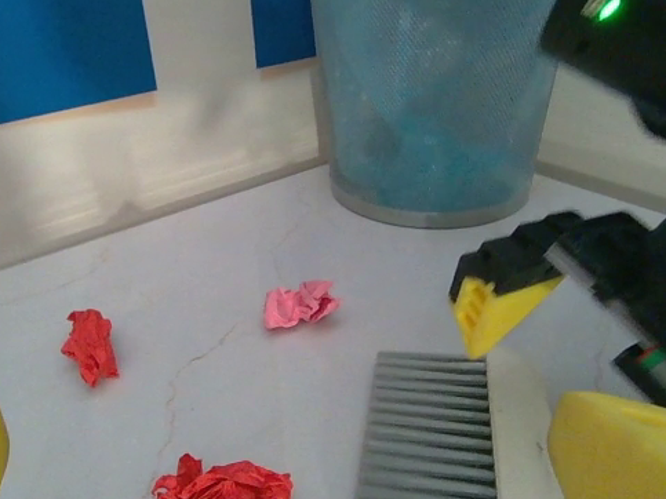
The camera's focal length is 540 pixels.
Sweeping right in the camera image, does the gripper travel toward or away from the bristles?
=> toward
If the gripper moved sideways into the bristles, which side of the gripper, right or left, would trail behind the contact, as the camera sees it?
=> left
